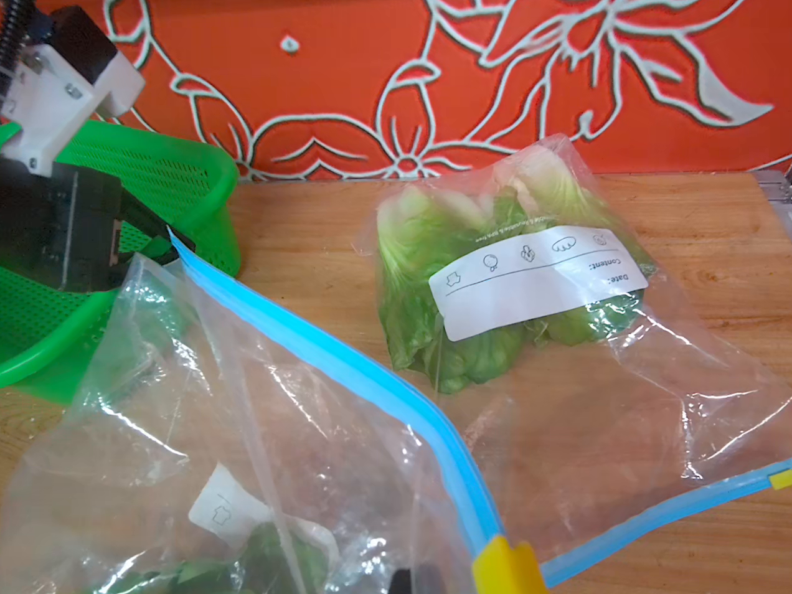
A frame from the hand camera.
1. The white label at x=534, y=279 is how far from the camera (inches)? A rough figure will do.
11 in
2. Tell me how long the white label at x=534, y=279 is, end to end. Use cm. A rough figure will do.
15 cm
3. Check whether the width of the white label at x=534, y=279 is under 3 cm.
no
